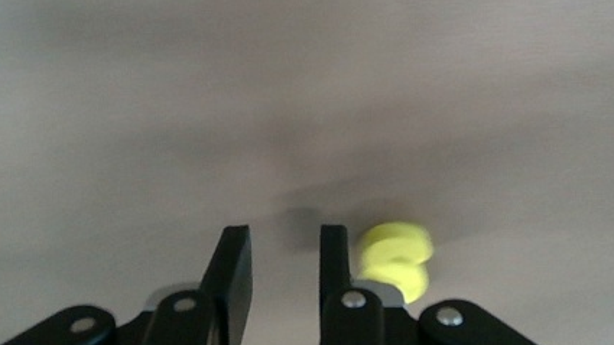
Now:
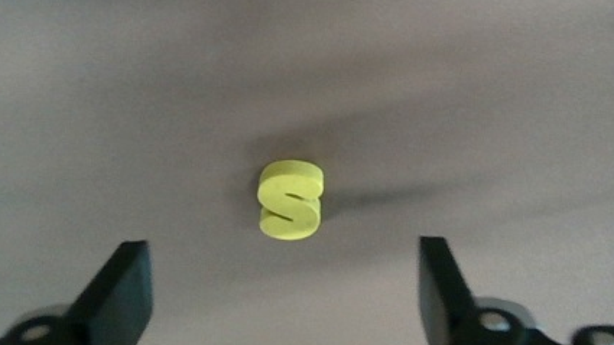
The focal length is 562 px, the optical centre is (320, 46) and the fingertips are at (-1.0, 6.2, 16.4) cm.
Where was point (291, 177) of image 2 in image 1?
[397, 242]
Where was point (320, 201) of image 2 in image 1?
[426, 265]
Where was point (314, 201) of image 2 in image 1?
[420, 265]
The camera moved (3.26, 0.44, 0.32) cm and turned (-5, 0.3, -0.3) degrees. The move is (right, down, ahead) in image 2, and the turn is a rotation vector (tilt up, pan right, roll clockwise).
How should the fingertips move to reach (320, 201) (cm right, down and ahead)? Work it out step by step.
Match in image 1: (426, 265)
Lens distortion: small
Without the rotation = (426, 265) rotated by (5, -0.3, 0.3) degrees = (419, 211)
Disparity in x = 419 - 320 = 99 px
Pixels from centre = 419 - 320 = 99 px
Depth = (focal length * move right - pixels from centre * move ahead) / disparity = (562 * 3.26 - 99 * 0.32) / 99 = (1832.12 - 31.68) / 99 = 1800.44 / 99 = 18.2 cm
Right of the camera = (x - centre x) * depth / focal length = (320 - 320) * 18.2 / 562 = 0.0 cm
Down from the camera = (y - centre y) * depth / focal length = (201 - 46) * 18.2 / 562 = 5.0 cm
From the fingertips = (right, down, depth) - fingertips = (0.0, 5.0, 18.2) - (-1.0, 6.2, 16.4) = (1.0, -1.2, 1.8) cm
Between the fingers? no
